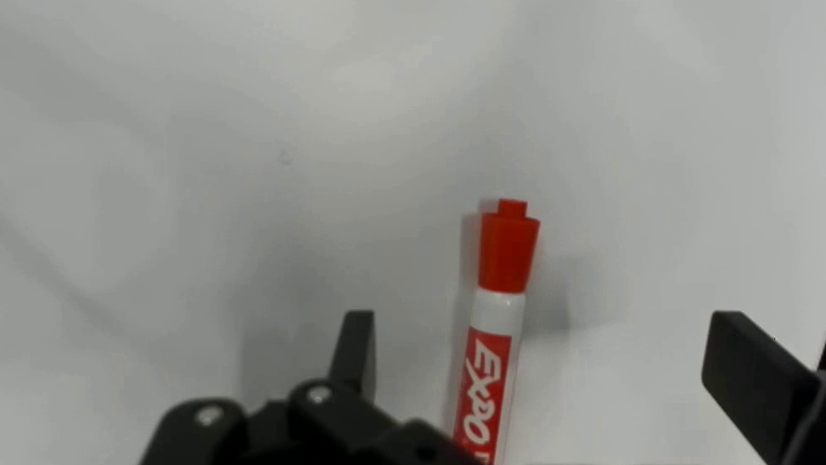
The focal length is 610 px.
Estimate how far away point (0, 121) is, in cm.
17.6
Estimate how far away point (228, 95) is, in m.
0.183
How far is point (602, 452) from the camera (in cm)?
22.6
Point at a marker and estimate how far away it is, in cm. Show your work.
Location: (509, 229)
Edge pixels: (469, 327), (520, 335)
Size in pixels = √((520 − 469)² + (335 − 327)²) = 52 px
Actual size ≈ 1.7 cm
Distance = focal length × actual size ÷ size in pixels = 610 × 1.7 ÷ 52 = 19.9 cm
